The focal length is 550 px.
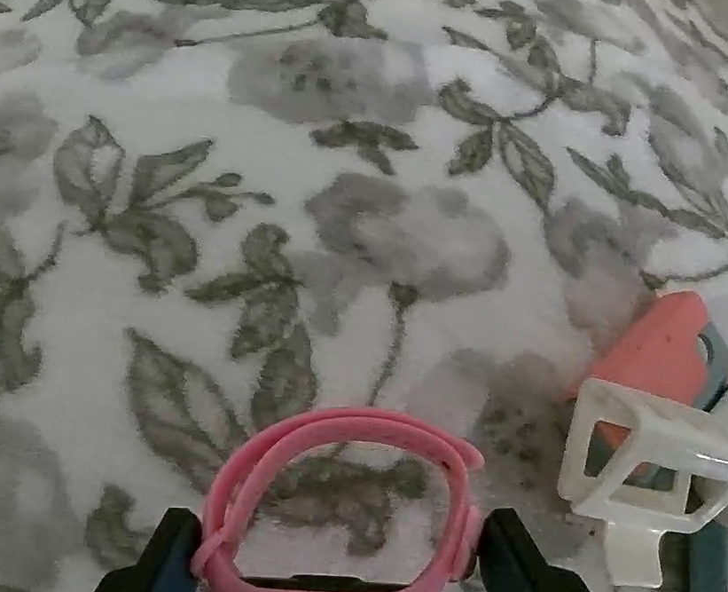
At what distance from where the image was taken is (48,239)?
0.157 m

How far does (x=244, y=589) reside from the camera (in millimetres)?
92

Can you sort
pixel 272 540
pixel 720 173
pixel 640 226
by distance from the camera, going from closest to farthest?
pixel 272 540 < pixel 640 226 < pixel 720 173

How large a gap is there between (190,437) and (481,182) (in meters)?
0.131

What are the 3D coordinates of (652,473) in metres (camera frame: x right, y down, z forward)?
(0.087, 0.049, 0.140)

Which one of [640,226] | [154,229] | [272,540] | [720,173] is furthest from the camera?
[720,173]

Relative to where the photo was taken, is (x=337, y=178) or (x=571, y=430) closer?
(x=571, y=430)

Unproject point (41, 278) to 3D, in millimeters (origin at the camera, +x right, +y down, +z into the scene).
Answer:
(-102, -9, 152)

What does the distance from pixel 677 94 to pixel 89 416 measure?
306 mm

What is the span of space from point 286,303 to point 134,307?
0.152 ft

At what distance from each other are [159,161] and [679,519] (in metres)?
0.200

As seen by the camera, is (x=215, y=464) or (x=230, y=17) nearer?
(x=215, y=464)

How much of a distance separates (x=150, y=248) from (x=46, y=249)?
0.119 feet

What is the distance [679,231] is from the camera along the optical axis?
203 mm

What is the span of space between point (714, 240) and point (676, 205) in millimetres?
24

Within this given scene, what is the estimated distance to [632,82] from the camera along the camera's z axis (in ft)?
0.786

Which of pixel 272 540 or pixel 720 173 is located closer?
pixel 272 540

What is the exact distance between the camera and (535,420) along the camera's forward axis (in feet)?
0.531

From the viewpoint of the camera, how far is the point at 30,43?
0.192 metres

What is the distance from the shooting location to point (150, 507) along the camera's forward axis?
132mm

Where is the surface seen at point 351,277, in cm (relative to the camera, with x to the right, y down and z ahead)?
(-0.4, -0.6, 17.0)

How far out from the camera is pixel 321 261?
6.69 inches

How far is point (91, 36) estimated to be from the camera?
19.7 centimetres
